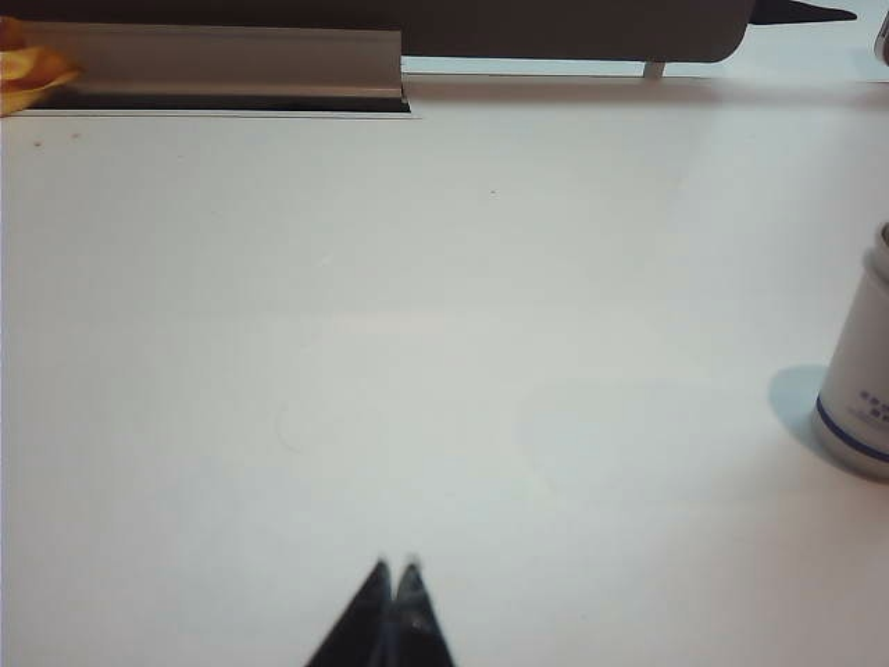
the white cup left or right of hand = right
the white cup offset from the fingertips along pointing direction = 16.0 cm
